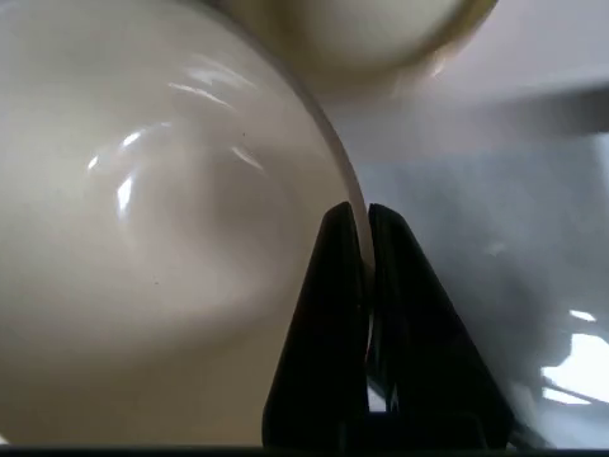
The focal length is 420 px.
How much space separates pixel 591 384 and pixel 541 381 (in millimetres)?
66

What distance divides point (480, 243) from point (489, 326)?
0.13 metres

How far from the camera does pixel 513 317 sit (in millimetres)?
593

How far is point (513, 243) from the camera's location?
58.2 centimetres

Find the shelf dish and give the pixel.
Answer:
(359,26)

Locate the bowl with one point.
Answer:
(118, 202)

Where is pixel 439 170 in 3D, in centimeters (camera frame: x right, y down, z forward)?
(20.3, -8.7, 61.0)

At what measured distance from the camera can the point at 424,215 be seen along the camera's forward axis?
622mm

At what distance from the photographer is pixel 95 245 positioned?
0.573 feet

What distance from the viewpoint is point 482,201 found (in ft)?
1.94

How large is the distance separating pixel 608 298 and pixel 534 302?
3.71 inches

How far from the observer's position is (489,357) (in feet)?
2.01

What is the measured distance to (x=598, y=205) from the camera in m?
0.54

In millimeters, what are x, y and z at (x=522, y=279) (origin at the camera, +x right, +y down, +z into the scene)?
(318, 75, 583)

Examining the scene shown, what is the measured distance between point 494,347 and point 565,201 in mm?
237

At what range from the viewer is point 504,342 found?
60.2cm
